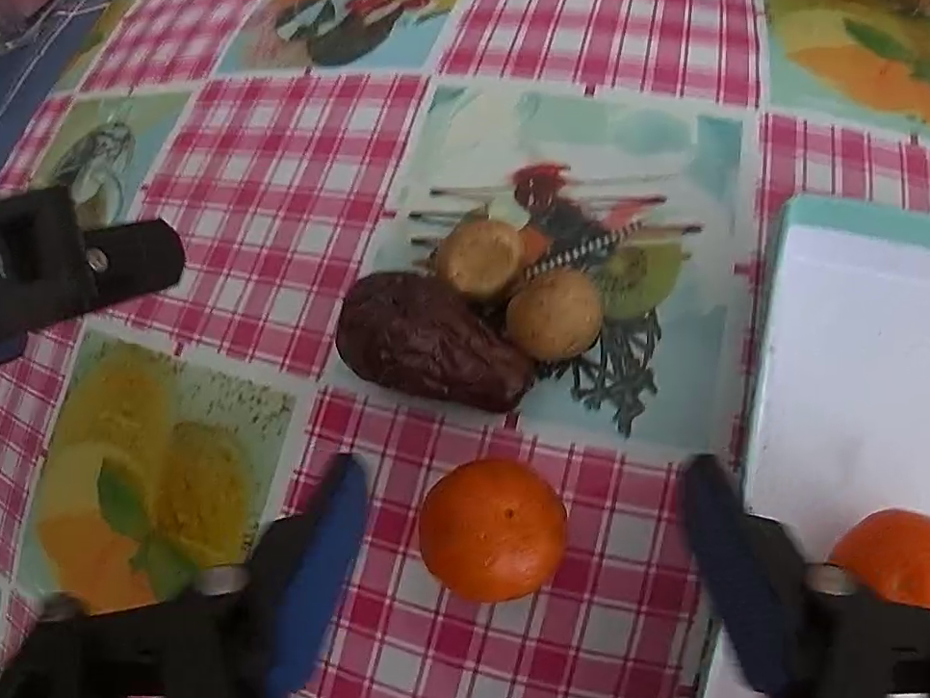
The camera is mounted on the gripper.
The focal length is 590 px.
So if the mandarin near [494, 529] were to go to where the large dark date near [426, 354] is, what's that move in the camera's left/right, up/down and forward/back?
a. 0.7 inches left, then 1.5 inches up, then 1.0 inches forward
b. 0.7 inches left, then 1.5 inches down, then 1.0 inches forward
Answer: a.
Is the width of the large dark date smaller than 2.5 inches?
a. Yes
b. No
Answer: a.
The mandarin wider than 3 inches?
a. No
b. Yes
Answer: a.
